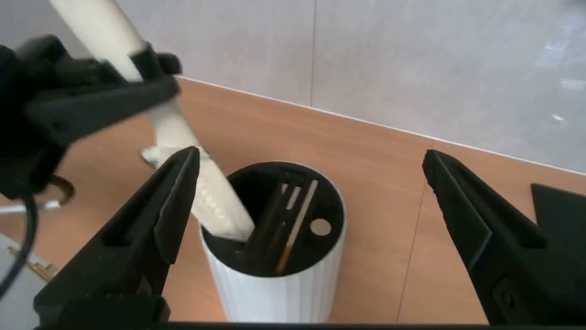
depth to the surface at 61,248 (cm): 52.5
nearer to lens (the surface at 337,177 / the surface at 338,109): surface at 337,177
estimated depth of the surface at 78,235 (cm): 54.5
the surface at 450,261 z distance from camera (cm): 48.5
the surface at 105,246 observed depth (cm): 7.5
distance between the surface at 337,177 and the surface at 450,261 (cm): 25.5
